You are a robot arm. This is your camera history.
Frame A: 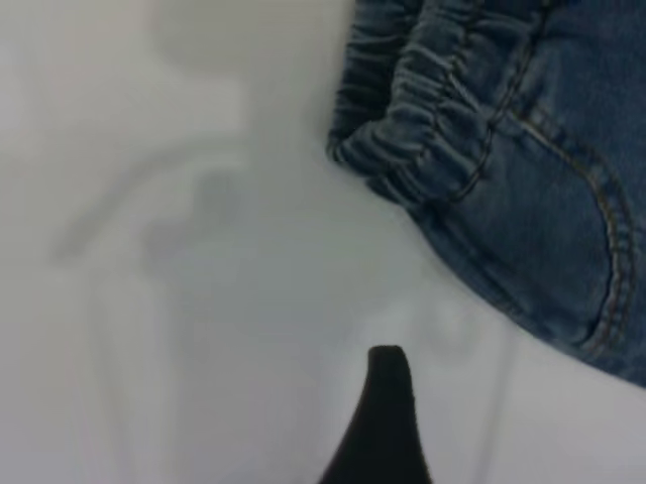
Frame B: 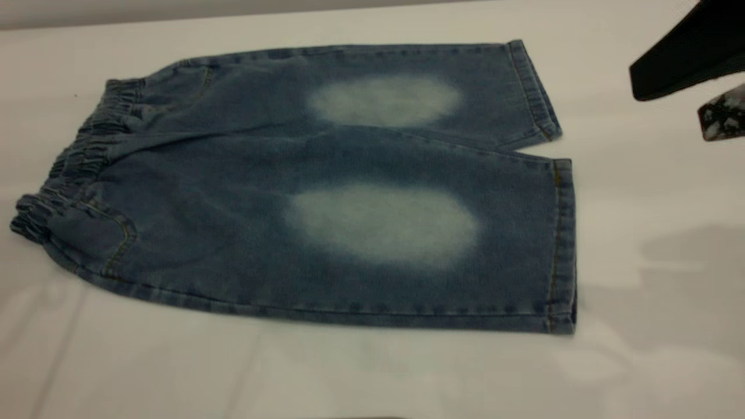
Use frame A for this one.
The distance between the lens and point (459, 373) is 24.2 centimetres.
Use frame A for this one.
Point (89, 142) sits 21.6 centimetres from the camera.
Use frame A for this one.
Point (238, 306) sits 23.1 centimetres from the camera.
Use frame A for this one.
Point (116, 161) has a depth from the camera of 21.8 centimetres.
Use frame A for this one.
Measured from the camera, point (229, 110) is 21.9 centimetres away.
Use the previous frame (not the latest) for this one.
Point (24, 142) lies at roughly 21.5 centimetres from the camera.
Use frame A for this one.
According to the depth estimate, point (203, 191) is 22.3 centimetres from the camera.
